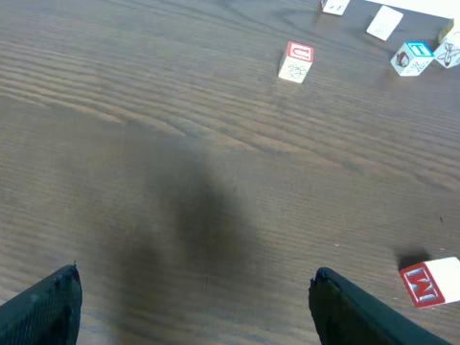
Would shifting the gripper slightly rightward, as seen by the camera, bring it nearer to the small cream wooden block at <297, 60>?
Yes

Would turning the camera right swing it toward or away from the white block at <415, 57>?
Toward

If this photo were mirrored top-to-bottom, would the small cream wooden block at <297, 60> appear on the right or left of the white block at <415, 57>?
Left

